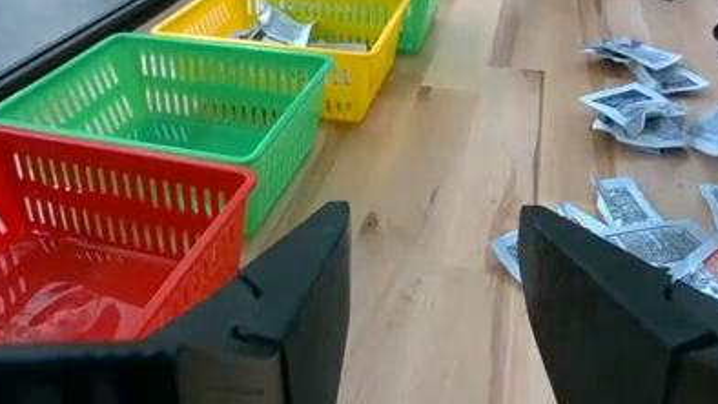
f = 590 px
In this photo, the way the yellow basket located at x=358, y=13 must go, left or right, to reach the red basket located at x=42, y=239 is left.
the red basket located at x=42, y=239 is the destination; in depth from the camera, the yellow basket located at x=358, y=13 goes closer
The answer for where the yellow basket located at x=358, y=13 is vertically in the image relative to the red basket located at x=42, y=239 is up.
